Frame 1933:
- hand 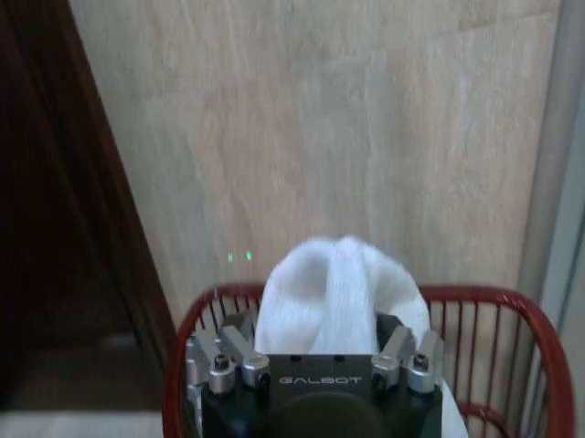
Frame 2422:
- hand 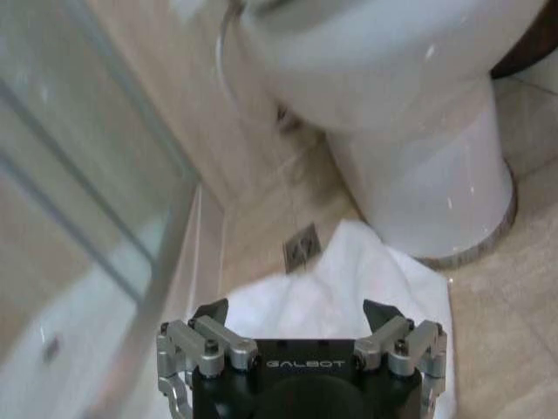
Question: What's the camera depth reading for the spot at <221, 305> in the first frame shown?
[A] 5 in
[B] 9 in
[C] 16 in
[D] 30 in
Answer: C

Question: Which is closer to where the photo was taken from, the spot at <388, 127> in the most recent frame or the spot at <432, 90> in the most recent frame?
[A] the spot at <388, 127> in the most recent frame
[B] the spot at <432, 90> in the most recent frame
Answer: B

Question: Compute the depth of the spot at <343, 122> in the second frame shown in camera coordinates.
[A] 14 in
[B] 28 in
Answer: A

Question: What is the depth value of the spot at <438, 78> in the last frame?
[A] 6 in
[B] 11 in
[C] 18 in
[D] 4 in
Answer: B

